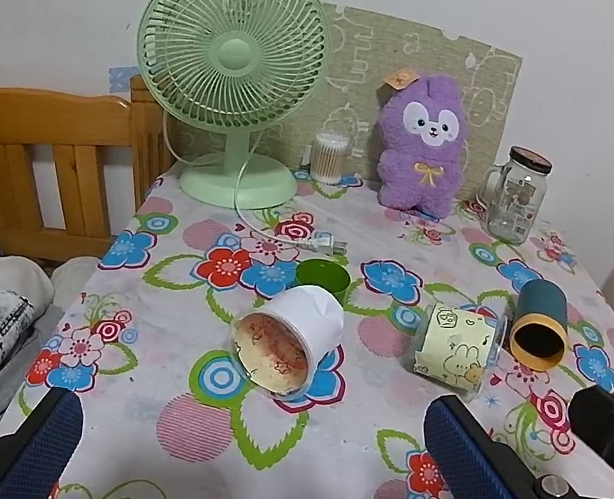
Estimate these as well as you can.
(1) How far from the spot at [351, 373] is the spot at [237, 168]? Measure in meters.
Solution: 0.354 meters.
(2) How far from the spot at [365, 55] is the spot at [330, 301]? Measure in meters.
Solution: 0.454 meters.
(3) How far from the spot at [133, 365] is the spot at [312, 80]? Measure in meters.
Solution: 0.370 meters.
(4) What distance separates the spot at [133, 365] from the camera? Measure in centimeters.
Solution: 30.8 centimeters.
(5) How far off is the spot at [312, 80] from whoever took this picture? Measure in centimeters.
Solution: 46.6 centimeters.
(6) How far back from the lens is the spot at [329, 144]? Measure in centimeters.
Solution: 63.9 centimeters.
